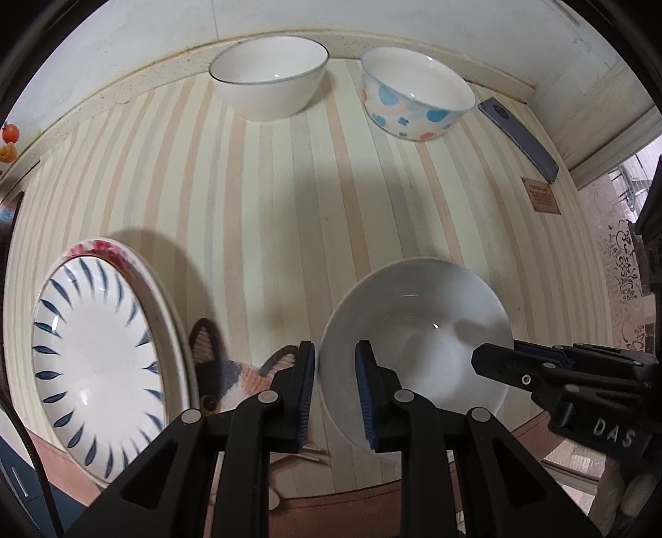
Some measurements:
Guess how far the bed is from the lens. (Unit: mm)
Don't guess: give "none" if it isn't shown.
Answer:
none
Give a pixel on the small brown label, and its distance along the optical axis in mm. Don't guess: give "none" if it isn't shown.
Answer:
[540, 199], 232 mm
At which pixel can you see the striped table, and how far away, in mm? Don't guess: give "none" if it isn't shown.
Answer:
[265, 215], 187 mm
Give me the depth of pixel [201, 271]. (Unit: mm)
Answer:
173
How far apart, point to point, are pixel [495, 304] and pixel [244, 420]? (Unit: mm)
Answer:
140
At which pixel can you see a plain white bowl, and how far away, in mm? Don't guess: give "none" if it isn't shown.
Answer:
[269, 77], 221 mm
